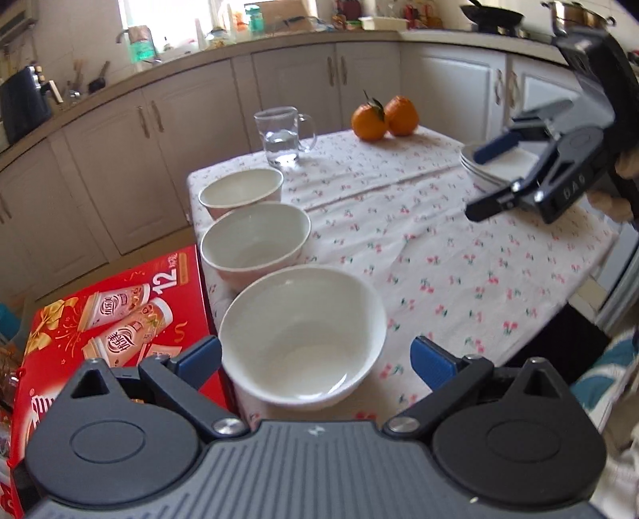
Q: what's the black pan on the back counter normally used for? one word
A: Cooking
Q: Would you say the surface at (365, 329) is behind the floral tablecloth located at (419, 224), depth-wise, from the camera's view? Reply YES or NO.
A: NO
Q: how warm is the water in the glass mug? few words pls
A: Can't tell from a photo.
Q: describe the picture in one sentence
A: A gripper's view of a kitchen table with a floral cloth, three white bowls in a row, a glass mug, two orange fruits and a stack of dishes, with a red box to the left and another robot gripper reaching in from the right.
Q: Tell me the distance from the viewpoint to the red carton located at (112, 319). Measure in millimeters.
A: 319
